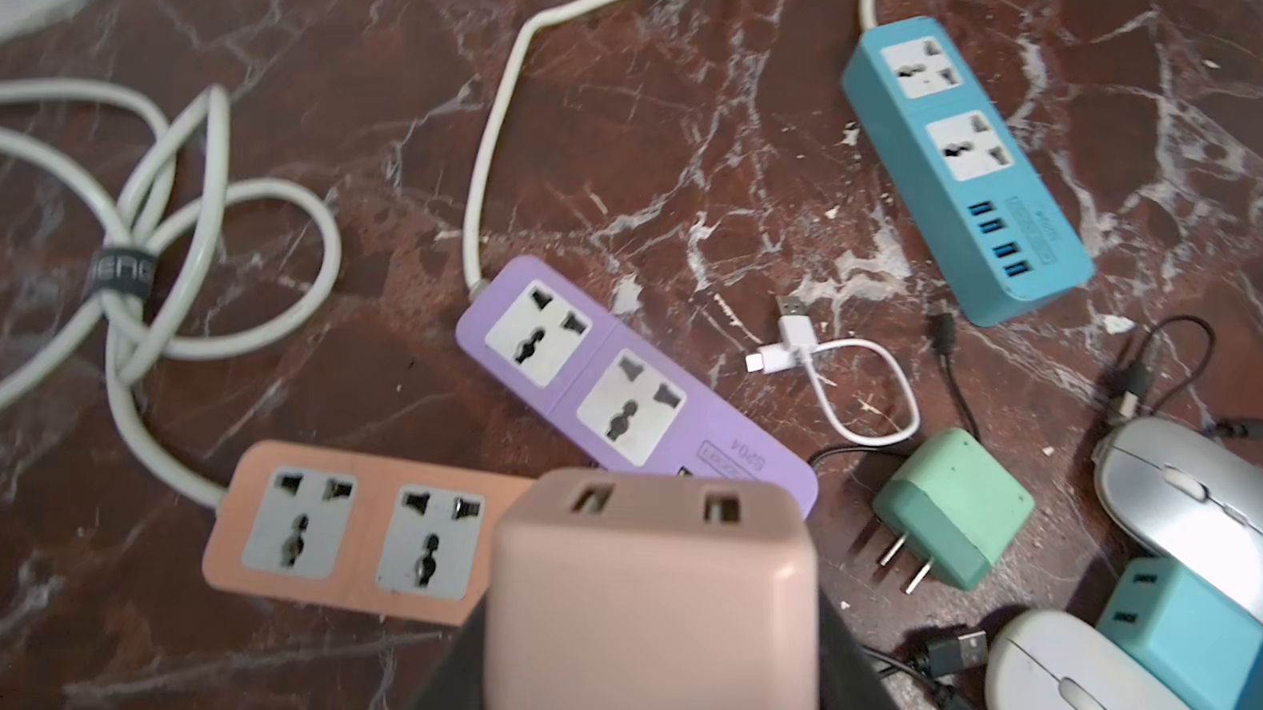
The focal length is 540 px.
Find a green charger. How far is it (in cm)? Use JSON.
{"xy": [955, 506], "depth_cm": 21.2}
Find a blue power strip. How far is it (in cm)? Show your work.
Position in the image: (1008, 249)
Edge pixels: (881, 26), (1038, 305)
Apparent size = sqrt((1038 - 881)^2 + (305 - 26)^2) = 320 px
Actual size: about 16.1 cm
Depth = focal length * actual size / apparent size = 540 * 16.1 / 320 = 27.2 cm
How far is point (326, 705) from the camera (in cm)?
20.6
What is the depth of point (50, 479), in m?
0.231
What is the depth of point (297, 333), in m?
0.259
